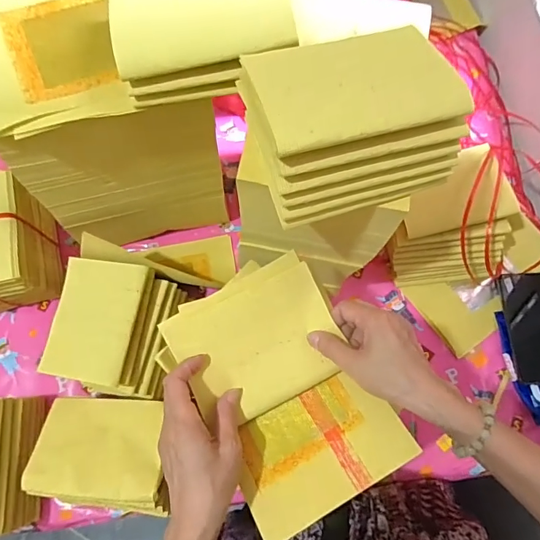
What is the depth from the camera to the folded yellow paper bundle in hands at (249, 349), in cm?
43.7
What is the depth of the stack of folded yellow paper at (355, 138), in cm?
36.9
